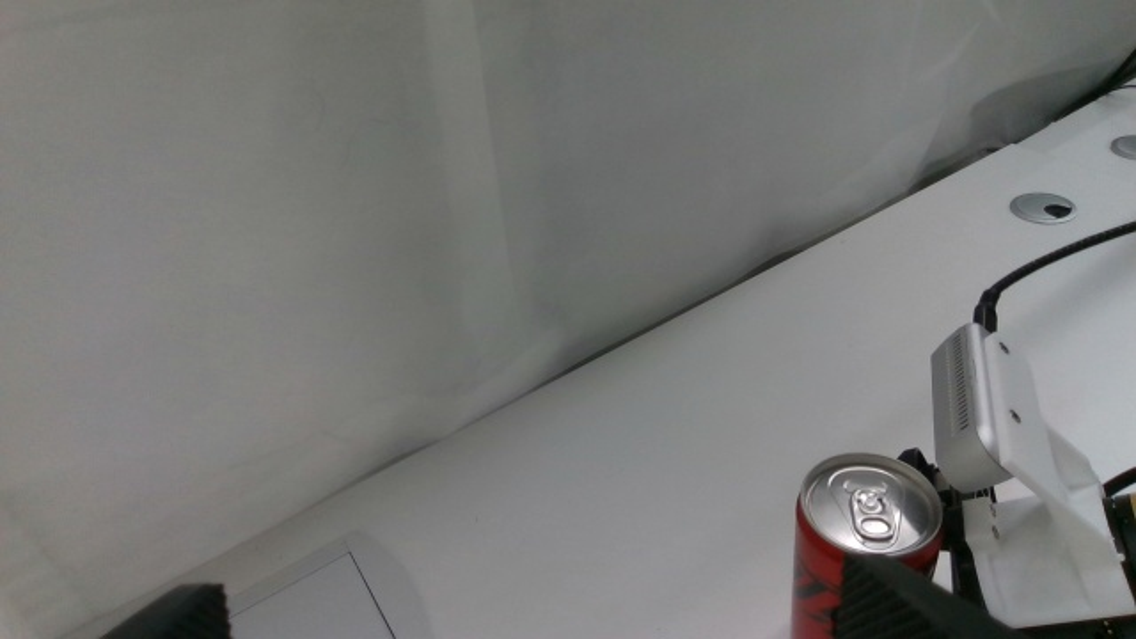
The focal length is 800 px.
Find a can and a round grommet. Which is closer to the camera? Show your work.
Can: at (870, 508), depth ≈ 27.2 cm
Round grommet: at (1039, 206), depth ≈ 62.6 cm
Depths: 27.2 < 62.6
Closer to the camera: can
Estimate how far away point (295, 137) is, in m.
0.40
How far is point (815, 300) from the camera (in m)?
0.59
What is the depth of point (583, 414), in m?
0.57
